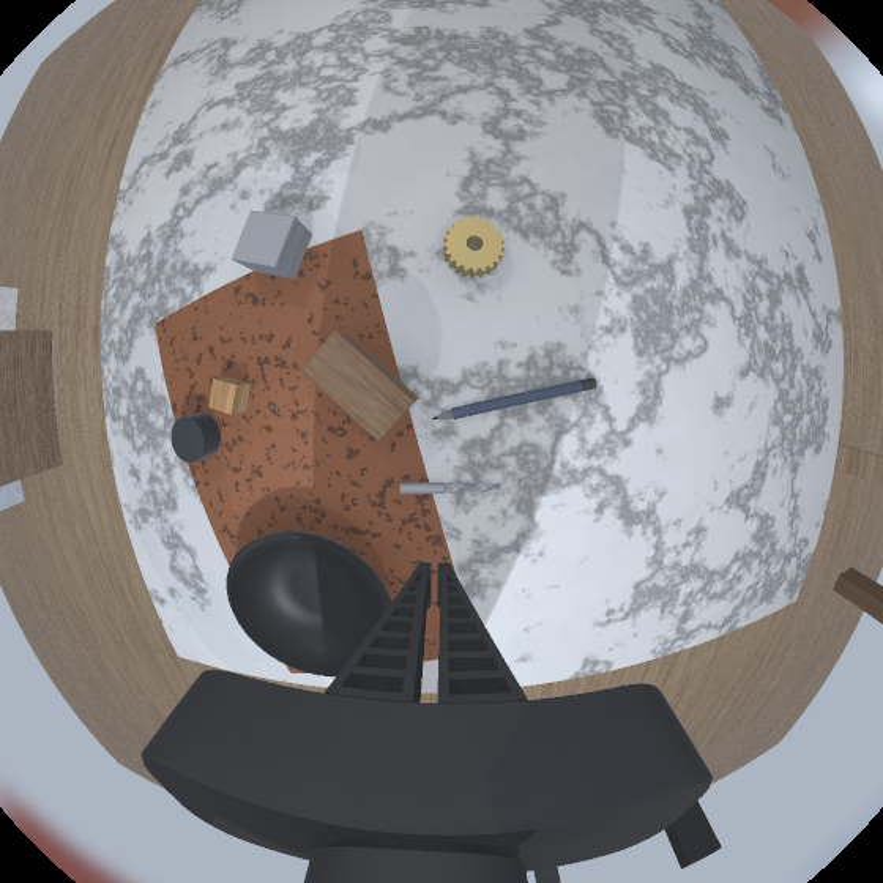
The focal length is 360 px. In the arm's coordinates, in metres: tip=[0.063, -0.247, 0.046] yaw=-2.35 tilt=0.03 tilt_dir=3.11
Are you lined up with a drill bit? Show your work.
Drill bit: at (445, 488)
Going straight down, the gripper lands at: (436, 484)
Error right in the image ≈ 0.008 m
Error up in the image ≈ -0.004 m
Image right, in the arm's axes = (cos(yaw), sin(yaw)) = (cos(-2.35), sin(-2.35)) = (-0.703, -0.711)
Image up, in the arm's axes = (-sin(yaw), cos(yaw)) = (0.711, -0.703)
Move = error right · image right + error up · image up = 0.008 · (-0.703, -0.711) + (-0.004) · (0.711, -0.703) = (-0.008, -0.003) m
Target = tip + move = (0.063, -0.247) + (-0.008, -0.003) = (0.055, -0.250) m
Length of the move = √((-0.008)² + (-0.003)²) = 0.009 m
Lined up (within 0.02 m)? 0.009 < 0.02, so yes
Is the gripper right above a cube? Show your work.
Cube: at (229, 394)
Going straight down, the gripper lands at: (436, 484)
Error right in the image ≈ -0.176 m
Error up in the image ≈ 0.077 m
Image right, in the arm's axes = (cos(yaw), sin(yaw)) = (cos(-2.35), sin(-2.35)) = (-0.703, -0.711)
Image up, in the arm's axes = (-sin(yaw), cos(yaw)) = (0.711, -0.703)
Move = error right · image right + error up · image up = -0.176 · (-0.703, -0.711) + 0.077 · (0.711, -0.703) = (0.178, 0.071) m
Target = tip + move = (0.063, -0.247) + (0.178, 0.071) = (0.241, -0.176) m
Length of the move = √(0.178² + 0.071²) = 0.192 m
Lined up (within 0.02 m)? 0.192 ≥ 0.02, so no
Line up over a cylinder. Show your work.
Cylinder: at (196, 437)
Going straight down, the gripper lands at: (436, 484)
Error right in the image ≈ -0.215 m
Error up in the image ≈ 0.042 m
Image right, in the arm's axes = (cos(yaw), sin(yaw)) = (cos(-2.35), sin(-2.35)) = (-0.703, -0.711)
Image up, in the arm's axes = (-sin(yaw), cos(yaw)) = (0.711, -0.703)
Move = error right · image right + error up · image up = -0.215 · (-0.703, -0.711) + 0.042 · (0.711, -0.703) = (0.181, 0.123) m
Target = tip + move = (0.063, -0.247) + (0.181, 0.123) = (0.244, -0.124) m
Length of the move = √(0.181² + 0.123²) = 0.219 m
Lined up before moving (within 0.02 m)? 0.219 ≥ 0.02, so no
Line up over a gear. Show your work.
Gear: at (476, 238)
Going straight down, the gripper lands at: (436, 484)
Error right in the image ≈ 0.030 m
Error up in the image ≈ 0.203 m
Image right, in the arm's axes = (cos(yaw), sin(yaw)) = (cos(-2.35), sin(-2.35)) = (-0.703, -0.711)
Image up, in the arm's axes = (-sin(yaw), cos(yaw)) = (0.711, -0.703)
Move = error right · image right + error up · image up = 0.030 · (-0.703, -0.711) + 0.203 · (0.711, -0.703) = (0.123, -0.164) m
Target = tip + move = (0.063, -0.247) + (0.123, -0.164) = (0.186, -0.411) m
Length of the move = √(0.123² + (-0.164)²) = 0.205 m
Lined up before moving (within 0.02 m)? 0.205 ≥ 0.02, so no
